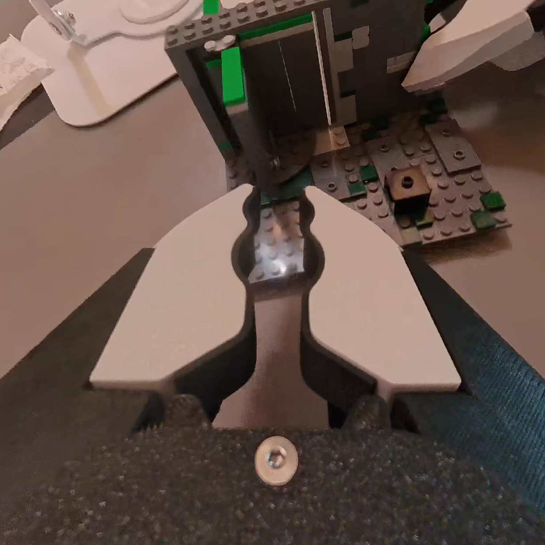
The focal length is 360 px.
pixel column 370, row 129 depth (from camera)	7.3 inches
pixel column 245, row 309 range from camera	3.1 inches
estimated 3D distance, pixel column 245, row 309 to pixel column 93, row 110	9.4 inches
pixel column 113, row 128 distance to camera	9.4 inches
pixel column 47, row 225 to pixel column 212, row 57 depth separation	3.2 inches
estimated depth of pixel column 93, row 110	9.5 inches
pixel column 136, row 168 camera range	8.8 inches
